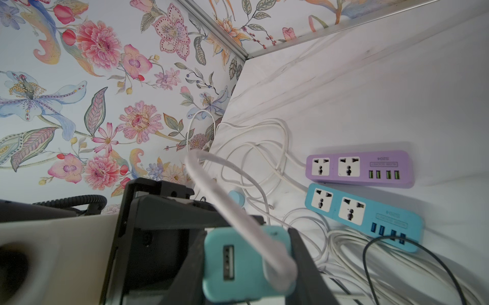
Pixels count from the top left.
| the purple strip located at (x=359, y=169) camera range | 29.0 cm |
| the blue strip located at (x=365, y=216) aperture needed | 4.8 cm |
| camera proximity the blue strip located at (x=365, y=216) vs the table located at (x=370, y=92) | the blue strip |
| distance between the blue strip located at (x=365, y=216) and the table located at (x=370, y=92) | 22.9 cm |
